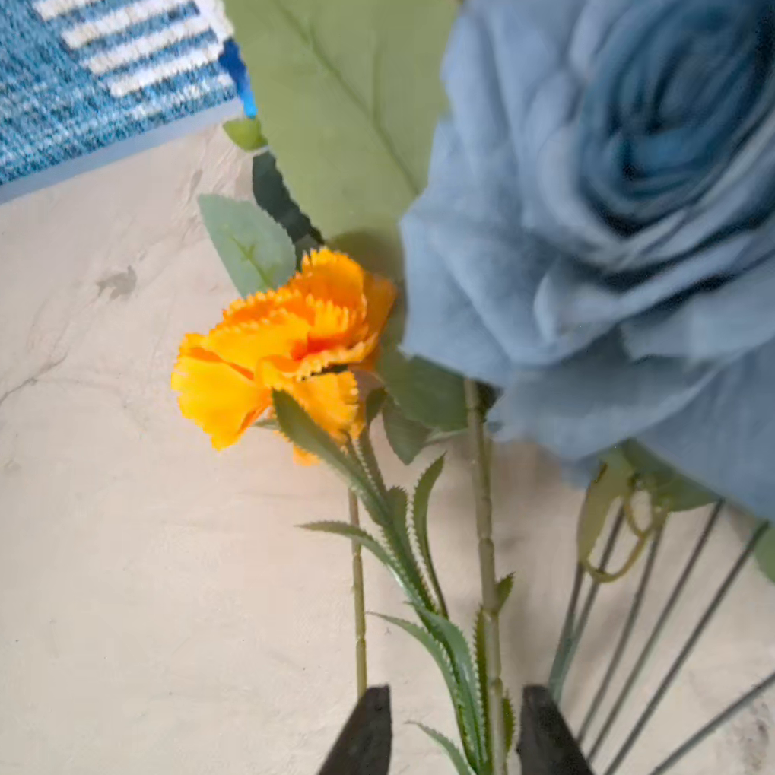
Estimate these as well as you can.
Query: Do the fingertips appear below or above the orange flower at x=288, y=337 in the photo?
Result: Below.
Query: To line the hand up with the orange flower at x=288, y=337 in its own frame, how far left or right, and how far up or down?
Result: Left: 4.1 cm, then up: 4.8 cm.
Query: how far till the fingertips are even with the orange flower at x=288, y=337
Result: 6.7 cm.
